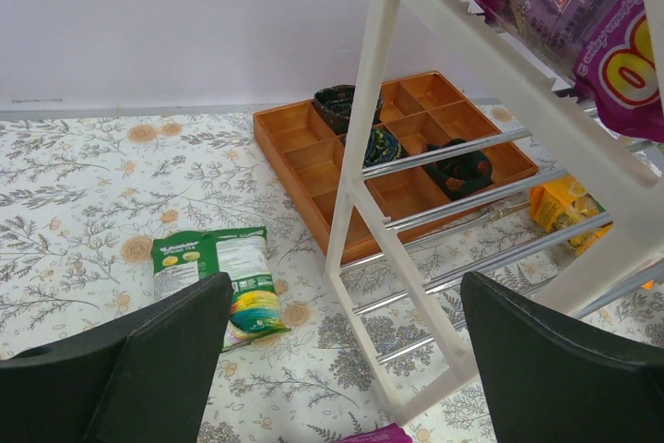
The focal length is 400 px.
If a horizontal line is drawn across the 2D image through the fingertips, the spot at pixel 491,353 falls below it.
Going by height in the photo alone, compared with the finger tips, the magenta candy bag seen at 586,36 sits higher.
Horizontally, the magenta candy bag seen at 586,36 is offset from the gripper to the right.
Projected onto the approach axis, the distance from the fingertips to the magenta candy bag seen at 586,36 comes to 0.052 m.
